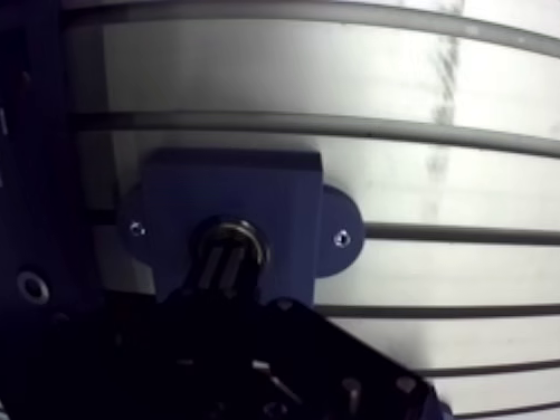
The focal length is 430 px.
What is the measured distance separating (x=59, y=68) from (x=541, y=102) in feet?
0.721

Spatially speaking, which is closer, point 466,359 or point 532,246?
point 532,246

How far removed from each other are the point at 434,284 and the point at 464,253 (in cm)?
2.3

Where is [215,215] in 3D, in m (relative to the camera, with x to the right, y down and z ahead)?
(-0.027, 0.002, 0.176)

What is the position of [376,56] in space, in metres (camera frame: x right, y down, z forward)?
(0.039, -0.064, 0.168)

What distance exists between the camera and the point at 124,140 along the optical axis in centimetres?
18.9

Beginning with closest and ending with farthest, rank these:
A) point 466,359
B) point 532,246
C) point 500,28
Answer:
point 500,28
point 532,246
point 466,359

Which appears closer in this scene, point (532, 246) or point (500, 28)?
point (500, 28)

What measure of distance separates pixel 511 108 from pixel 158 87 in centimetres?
15.9

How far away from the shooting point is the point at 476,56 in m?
0.164

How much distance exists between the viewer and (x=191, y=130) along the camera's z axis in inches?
7.35

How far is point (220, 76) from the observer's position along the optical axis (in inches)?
6.89

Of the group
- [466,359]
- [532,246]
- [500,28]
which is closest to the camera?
[500,28]

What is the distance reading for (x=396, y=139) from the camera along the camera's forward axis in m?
0.185

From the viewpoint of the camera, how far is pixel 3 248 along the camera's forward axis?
0.695ft

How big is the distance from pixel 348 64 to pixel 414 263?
10.4cm

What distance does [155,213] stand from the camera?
0.177m

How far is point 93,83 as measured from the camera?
0.178 m

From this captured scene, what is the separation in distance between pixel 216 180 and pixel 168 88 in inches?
1.89

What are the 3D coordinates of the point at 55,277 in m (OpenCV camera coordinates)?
(-0.128, 0.037, 0.218)

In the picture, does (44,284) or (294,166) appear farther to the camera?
(44,284)

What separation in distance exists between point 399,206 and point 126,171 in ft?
0.428

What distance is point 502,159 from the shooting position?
18.3 cm
